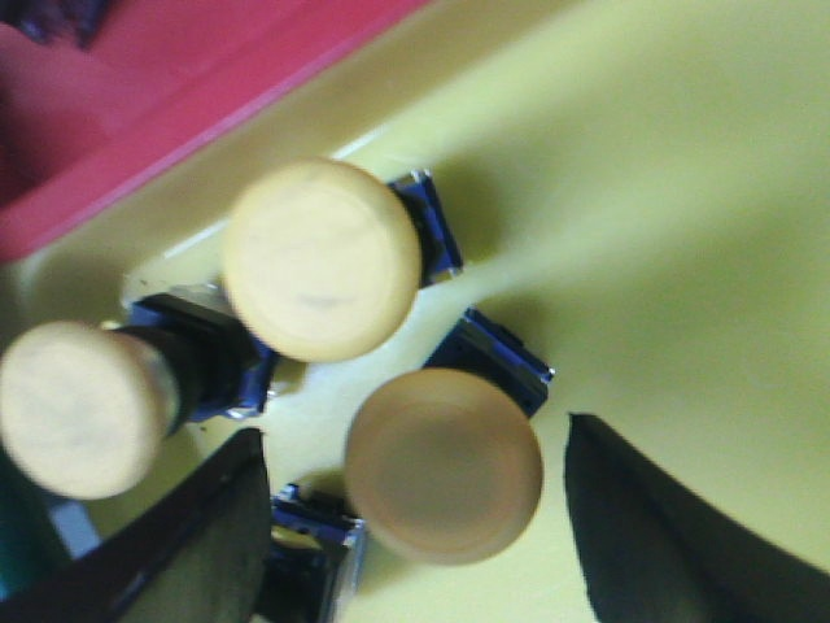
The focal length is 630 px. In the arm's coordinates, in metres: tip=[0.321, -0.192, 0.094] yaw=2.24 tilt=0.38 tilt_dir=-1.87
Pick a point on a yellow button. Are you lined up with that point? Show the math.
Yellow button: at (442, 451)
Spot straight below the gripper: (429, 460)
Offset right in the picture ~ 0.003 m
Offset up in the picture ~ 0.003 m
Picture right, in the arm's axes = (cos(yaw), sin(yaw)) = (cos(2.24), sin(2.24)) = (-0.620, 0.784)
Picture up, in the arm's axes = (-sin(yaw), cos(yaw)) = (-0.784, -0.620)
Move = offset right * picture right + offset up * picture up = 0.003 * (-0.620, 0.784) + 0.003 * (-0.784, -0.620) = (-0.004, 0.000) m
New position = tip + move = (0.321, -0.192) + (-0.004, 0.000) = (0.317, -0.192) m
Length of the move = sqrt((-0.004)**2 + 0.000**2) = 0.004 m
Lined up (within 0.02 m)? 0.004 < 0.02, so yes
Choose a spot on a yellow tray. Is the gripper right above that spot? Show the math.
Yellow tray: at (627, 155)
Spot straight below the gripper: (429, 460)
Offset right in the picture ~ 0.045 m
Offset up in the picture ~ 0.068 m
Picture right, in the arm's axes = (cos(yaw), sin(yaw)) = (cos(2.24), sin(2.24)) = (-0.620, 0.784)
Picture up, in the arm's axes = (-sin(yaw), cos(yaw)) = (-0.784, -0.620)
Move = offset right * picture right + offset up * picture up = 0.045 * (-0.620, 0.784) + 0.068 * (-0.784, -0.620) = (-0.081, -0.007) m
New position = tip + move = (0.321, -0.192) + (-0.081, -0.007) = (0.240, -0.199) m
Length of the move = sqrt((-0.081)**2 + (-0.007)**2) = 0.081 m
Lined up (within 0.02 m)? 0.081 >= 0.02, so no
